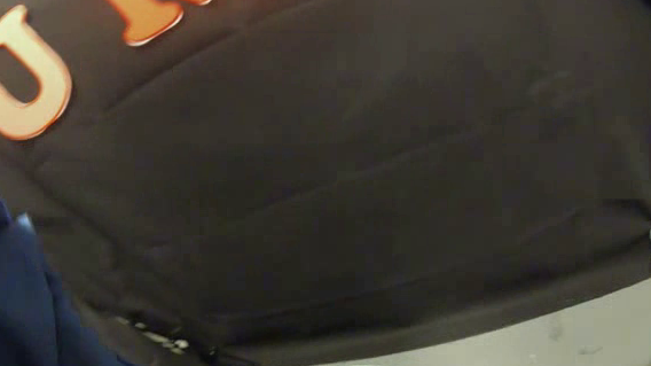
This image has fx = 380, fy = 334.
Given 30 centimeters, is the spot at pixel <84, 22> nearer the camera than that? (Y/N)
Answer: N
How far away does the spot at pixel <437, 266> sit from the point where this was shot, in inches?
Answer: 32.1 inches
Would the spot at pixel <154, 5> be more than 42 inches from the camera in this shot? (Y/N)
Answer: N
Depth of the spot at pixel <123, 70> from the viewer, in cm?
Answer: 59.8 centimeters
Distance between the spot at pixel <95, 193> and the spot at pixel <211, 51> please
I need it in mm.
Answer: 450 millimeters
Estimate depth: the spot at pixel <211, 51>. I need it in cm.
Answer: 60.3 centimeters
